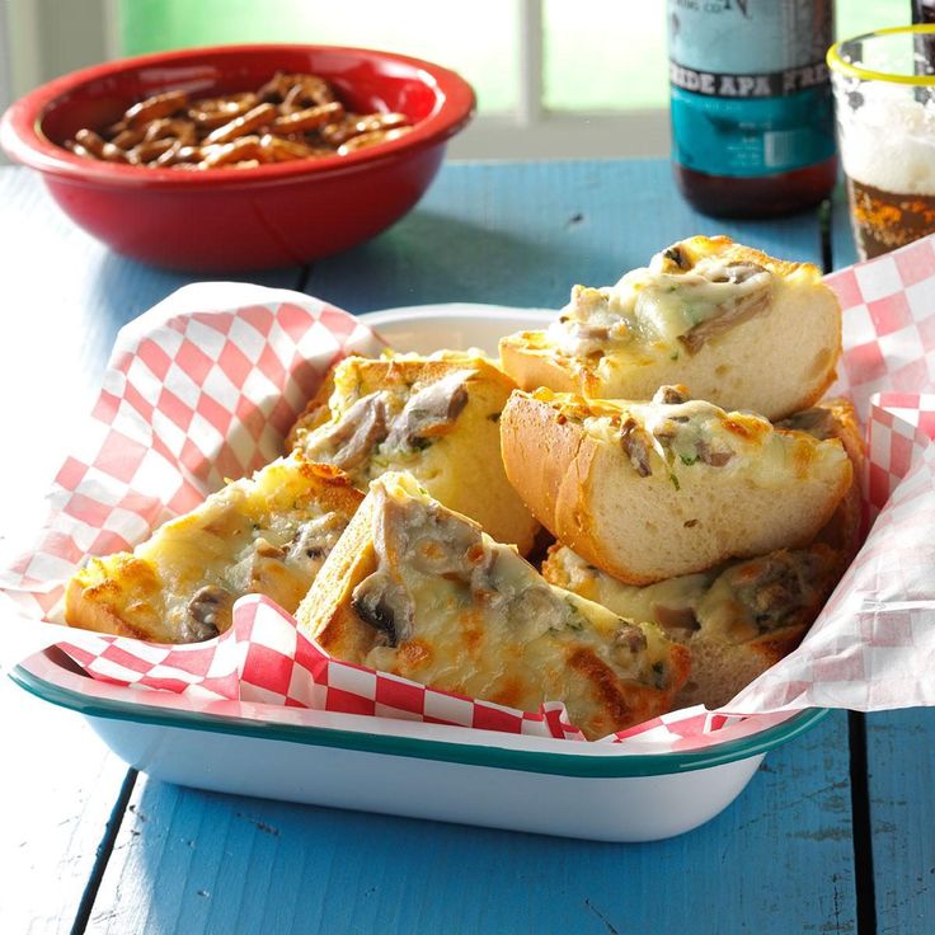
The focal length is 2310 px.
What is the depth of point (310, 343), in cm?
81.5
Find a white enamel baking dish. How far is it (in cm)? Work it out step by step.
Location: (412, 750)
Edge pixels: (12, 673), (755, 769)
Apparent size = √((755 − 12)² + (769 − 673)²) = 749 px
True size ≈ 19.7 cm
Distance = focal length × true size ÷ apparent size = 2310 × 19.7 ÷ 749 = 60.8 cm
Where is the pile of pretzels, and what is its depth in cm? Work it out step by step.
Location: (238, 128)
Edge pixels: (65, 144), (405, 116)
Apparent size = √((405 − 65)² + (144 − 116)²) = 341 px
True size ≈ 15.4 cm
Distance = focal length × true size ÷ apparent size = 2310 × 15.4 ÷ 341 = 104.3 cm
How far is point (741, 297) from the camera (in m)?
0.703
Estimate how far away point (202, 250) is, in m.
0.997
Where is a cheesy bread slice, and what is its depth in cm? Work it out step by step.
Location: (479, 618)
Edge pixels: (330, 557), (670, 698)
Apparent size = √((670 − 330)² + (698 − 557)²) = 368 px
True size ≈ 9.8 cm
Distance = focal length × true size ÷ apparent size = 2310 × 9.8 ÷ 368 = 61.5 cm
